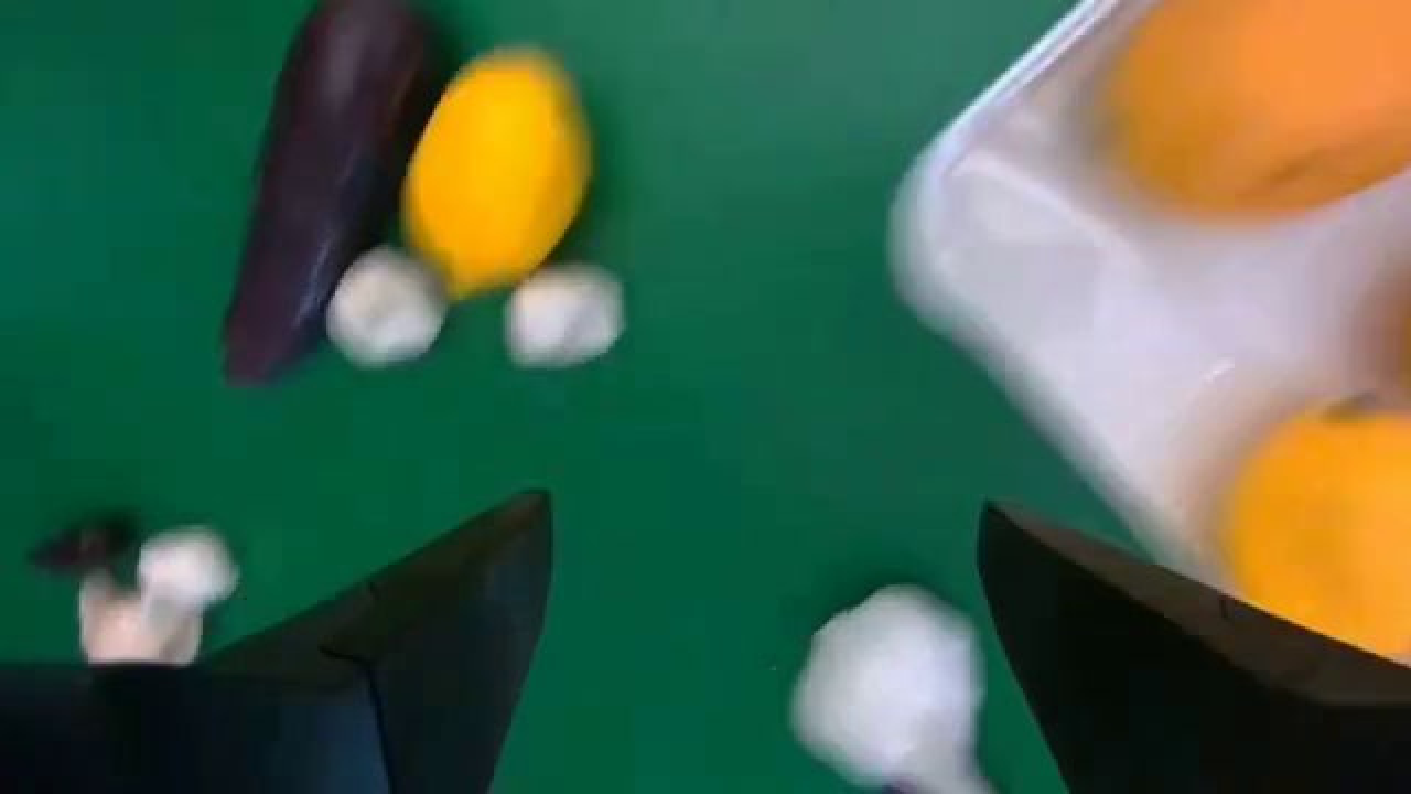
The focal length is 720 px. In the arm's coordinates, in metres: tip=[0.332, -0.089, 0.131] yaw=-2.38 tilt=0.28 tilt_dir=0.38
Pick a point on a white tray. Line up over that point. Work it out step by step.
White tray: at (1162, 327)
Where the gripper would land: (849, 359)
Error right in the picture ≈ 0.089 m
Error up in the picture ≈ 0.013 m
Picture right, in the arm's axes = (cos(yaw), sin(yaw)) = (cos(-2.38), sin(-2.38)) = (-0.724, -0.690)
Picture up, in the arm's axes = (-sin(yaw), cos(yaw)) = (0.690, -0.724)
Move = error right × picture right + error up × picture up = 0.089 × (-0.724, -0.690) + 0.013 × (0.690, -0.724) = (-0.055, -0.071) m
Target = tip + move = (0.332, -0.089) + (-0.055, -0.071) = (0.277, -0.160) m
Distance to move = √((-0.055)² + (-0.071)²) = 0.090 m
Already lined up (within 0.02 m)? 0.090 ≥ 0.02, so no
